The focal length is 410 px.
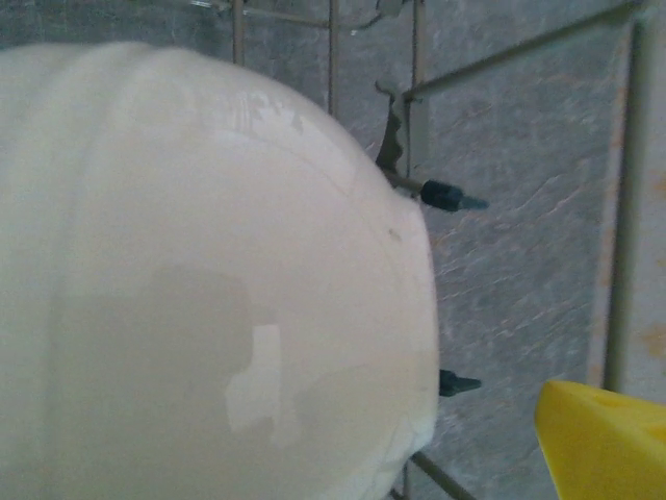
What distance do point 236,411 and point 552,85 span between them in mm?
341

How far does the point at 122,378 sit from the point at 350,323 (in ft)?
0.136

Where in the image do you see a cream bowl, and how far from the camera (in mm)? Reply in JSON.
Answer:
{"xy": [208, 281], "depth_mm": 72}

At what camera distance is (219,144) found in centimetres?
7.7

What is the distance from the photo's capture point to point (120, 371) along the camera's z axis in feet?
0.215

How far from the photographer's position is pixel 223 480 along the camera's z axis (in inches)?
2.83

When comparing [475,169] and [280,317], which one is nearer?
[280,317]

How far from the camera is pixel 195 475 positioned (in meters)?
0.070

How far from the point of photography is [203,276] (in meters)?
0.071

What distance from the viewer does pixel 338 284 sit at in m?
0.082

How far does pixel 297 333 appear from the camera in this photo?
77mm

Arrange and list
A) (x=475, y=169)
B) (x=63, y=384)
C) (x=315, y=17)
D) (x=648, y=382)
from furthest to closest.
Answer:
(x=648, y=382) > (x=475, y=169) > (x=315, y=17) > (x=63, y=384)

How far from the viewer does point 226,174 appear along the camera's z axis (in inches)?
2.99

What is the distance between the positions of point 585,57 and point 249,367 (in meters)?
0.379

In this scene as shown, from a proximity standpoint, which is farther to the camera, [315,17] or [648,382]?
[648,382]

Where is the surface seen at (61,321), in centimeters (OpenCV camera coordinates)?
(-4.3, 1.2, 6.3)

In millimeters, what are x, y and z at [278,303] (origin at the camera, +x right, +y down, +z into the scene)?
(-11, 11, 76)

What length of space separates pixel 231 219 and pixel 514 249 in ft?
0.918
